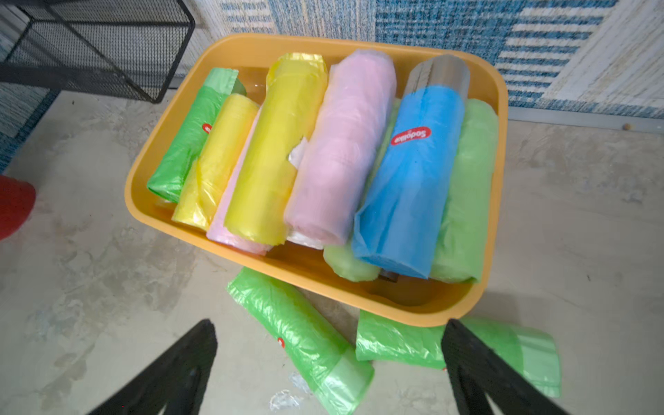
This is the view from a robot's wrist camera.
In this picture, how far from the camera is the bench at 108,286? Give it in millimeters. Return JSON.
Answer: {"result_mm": 298}
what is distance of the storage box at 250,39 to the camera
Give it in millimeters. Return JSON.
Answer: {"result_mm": 301}
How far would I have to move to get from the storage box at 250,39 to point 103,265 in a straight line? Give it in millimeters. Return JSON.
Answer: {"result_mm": 339}
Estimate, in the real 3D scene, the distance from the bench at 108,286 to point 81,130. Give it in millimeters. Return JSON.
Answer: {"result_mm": 293}
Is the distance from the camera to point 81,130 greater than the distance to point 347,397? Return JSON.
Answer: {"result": true}
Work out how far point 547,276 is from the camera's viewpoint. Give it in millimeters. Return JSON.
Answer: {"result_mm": 226}
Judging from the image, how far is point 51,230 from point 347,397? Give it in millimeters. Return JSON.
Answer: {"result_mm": 465}
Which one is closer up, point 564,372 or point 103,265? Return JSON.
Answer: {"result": "point 564,372"}
